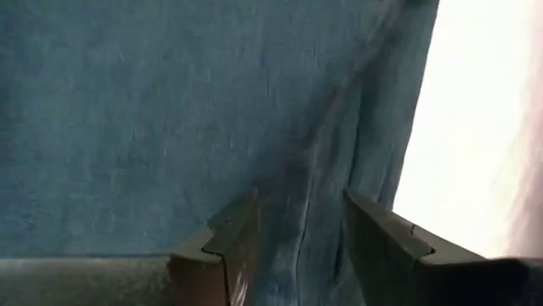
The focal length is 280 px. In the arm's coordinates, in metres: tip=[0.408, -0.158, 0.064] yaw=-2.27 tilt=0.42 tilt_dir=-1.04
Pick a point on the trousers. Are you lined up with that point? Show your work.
Trousers: at (299, 200)
Where the gripper would land: (288, 195)
Gap right in the picture: about 0.005 m
Gap up in the picture: about -0.003 m
Picture right, in the arm's axes = (cos(yaw), sin(yaw)) = (cos(-2.27), sin(-2.27)) = (-0.644, -0.765)
Picture up, in the arm's axes = (-sin(yaw), cos(yaw)) = (0.765, -0.644)
Move = gap right * picture right + gap up * picture up = 0.005 * (-0.644, -0.765) + (-0.003) * (0.765, -0.644) = (-0.006, -0.002) m
Target = tip + move = (0.408, -0.158) + (-0.006, -0.002) = (0.402, -0.160) m
Distance to move = sqrt((-0.006)^2 + (-0.002)^2) = 0.006 m
Lined up (within 0.02 m)? 0.006 < 0.02, so yes
